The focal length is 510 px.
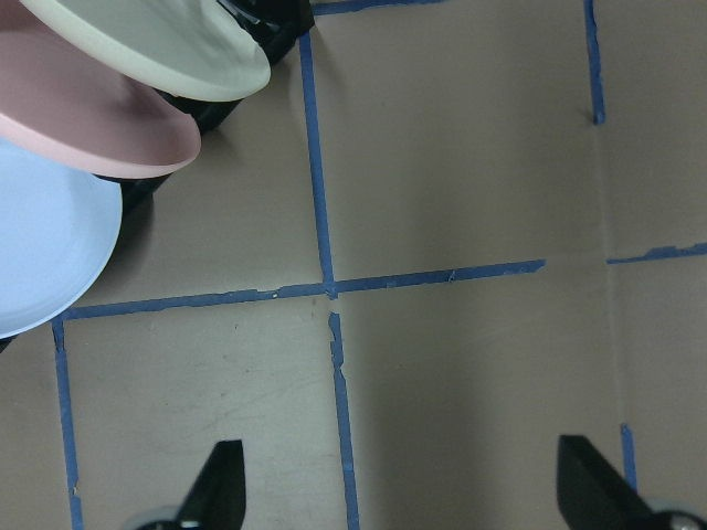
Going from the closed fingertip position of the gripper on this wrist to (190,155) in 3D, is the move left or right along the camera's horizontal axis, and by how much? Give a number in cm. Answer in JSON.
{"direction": "left", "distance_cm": 12.9}

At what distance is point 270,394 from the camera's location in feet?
1.46

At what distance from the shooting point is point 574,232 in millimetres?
441

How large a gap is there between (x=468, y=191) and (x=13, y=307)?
38.7 centimetres

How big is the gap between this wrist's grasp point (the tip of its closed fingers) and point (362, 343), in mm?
284

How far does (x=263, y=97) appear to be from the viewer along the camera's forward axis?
0.44m

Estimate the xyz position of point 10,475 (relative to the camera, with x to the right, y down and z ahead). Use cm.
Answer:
(-30.5, 18.4, 44.9)

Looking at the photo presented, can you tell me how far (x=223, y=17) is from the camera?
0.39 m

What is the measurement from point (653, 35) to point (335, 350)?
1.266ft

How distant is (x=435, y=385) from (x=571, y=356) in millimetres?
120

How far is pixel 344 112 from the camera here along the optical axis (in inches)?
17.43

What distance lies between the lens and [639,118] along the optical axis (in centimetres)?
43.9

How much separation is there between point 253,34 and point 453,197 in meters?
0.21

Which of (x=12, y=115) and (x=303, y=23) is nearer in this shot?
(x=12, y=115)

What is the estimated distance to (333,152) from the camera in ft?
1.45

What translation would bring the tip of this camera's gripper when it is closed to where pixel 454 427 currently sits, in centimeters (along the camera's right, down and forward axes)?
(7.3, 8.2, 28.4)

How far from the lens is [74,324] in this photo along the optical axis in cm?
45.0

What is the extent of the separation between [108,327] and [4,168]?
161 mm

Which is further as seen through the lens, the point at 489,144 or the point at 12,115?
the point at 489,144

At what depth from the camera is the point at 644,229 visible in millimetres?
440

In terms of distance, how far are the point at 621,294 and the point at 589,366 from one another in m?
0.07

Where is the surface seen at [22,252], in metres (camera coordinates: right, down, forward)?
(-0.282, -0.013, 0.432)

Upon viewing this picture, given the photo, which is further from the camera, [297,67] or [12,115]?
[297,67]

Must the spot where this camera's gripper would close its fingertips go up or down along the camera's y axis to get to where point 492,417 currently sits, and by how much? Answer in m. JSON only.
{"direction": "down", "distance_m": 0.073}

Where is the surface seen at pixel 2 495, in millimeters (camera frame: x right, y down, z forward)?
(-313, 202, 450)
